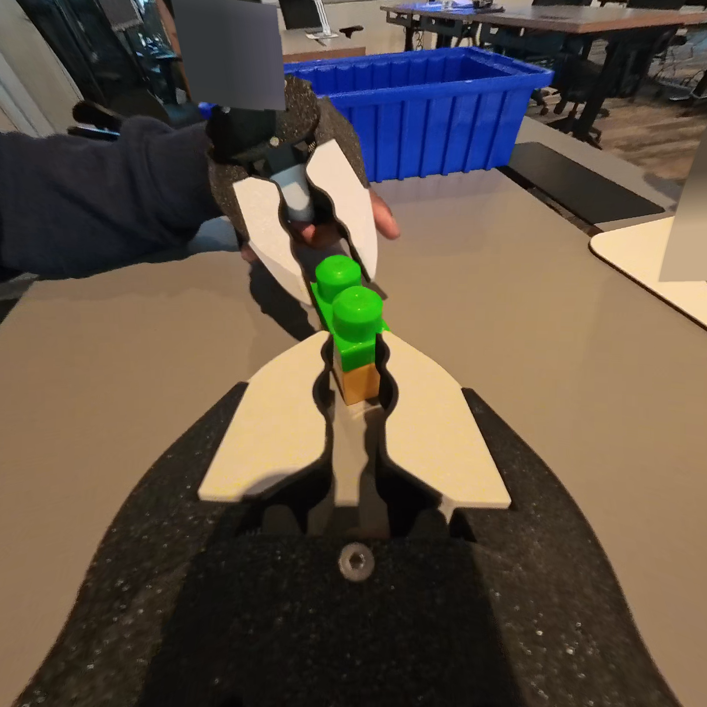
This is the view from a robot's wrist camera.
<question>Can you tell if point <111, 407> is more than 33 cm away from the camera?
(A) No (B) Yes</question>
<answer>A</answer>
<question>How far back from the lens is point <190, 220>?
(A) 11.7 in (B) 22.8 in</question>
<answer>A</answer>
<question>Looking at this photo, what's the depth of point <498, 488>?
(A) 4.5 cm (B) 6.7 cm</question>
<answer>B</answer>
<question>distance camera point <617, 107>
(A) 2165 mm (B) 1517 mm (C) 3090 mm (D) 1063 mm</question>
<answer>C</answer>
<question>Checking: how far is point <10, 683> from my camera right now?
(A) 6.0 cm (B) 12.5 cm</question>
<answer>B</answer>
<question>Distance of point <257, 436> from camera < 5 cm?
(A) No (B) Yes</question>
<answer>A</answer>
